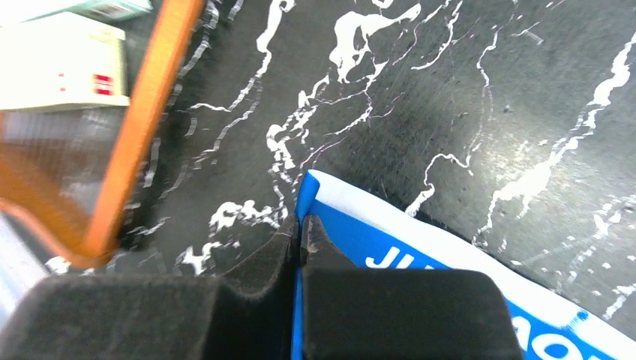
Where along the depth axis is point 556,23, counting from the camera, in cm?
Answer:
around 15.5 cm
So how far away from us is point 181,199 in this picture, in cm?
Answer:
around 25.7 cm
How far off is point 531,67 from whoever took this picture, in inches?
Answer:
around 6.3 in
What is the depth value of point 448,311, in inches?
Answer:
around 1.2 in
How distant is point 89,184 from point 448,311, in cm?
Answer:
around 32.1 cm
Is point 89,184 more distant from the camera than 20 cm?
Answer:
yes
